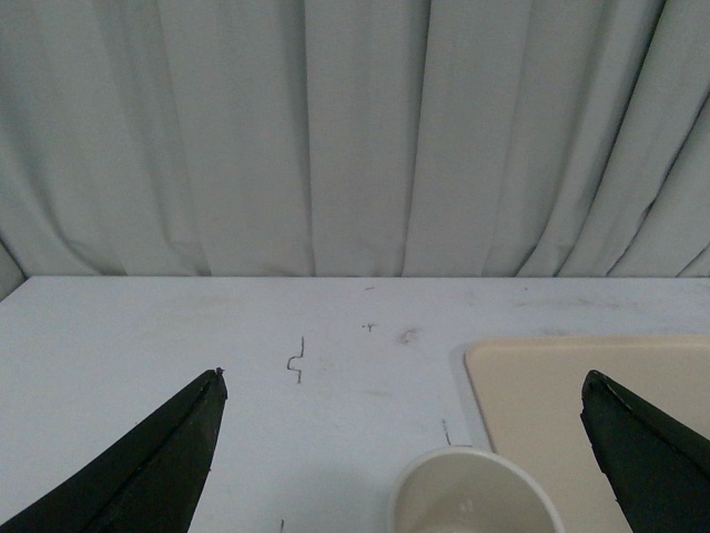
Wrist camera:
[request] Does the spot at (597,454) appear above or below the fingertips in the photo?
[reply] below
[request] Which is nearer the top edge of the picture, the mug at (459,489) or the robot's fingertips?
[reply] the robot's fingertips
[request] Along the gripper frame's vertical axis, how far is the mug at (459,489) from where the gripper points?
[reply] down: 20.2 cm
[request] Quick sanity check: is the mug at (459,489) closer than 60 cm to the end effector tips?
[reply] yes
